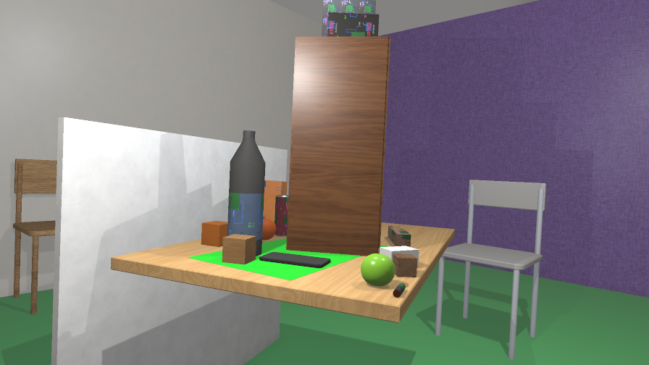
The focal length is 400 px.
Q: between the box at [399, 236] and the cube at [239, 249] which is further from camera
Options: the box | the cube
A: the box
Q: From the camera, how far is the can at [281, 215]?
Options: 1308 mm | 2509 mm | 682 mm
A: 1308 mm
Q: Is the camera closer to the surface at [183, 359] than to the surface at [398, 292]?
Options: No | Yes
A: No
Q: Would you say the surface at [272, 177] lies more than 4000 mm from where the camera is?
Options: No | Yes
A: No
Q: Please tell me the depth of the surface at [350, 230] as seen from the camera.
Options: 225 mm | 491 mm | 1069 mm
A: 1069 mm
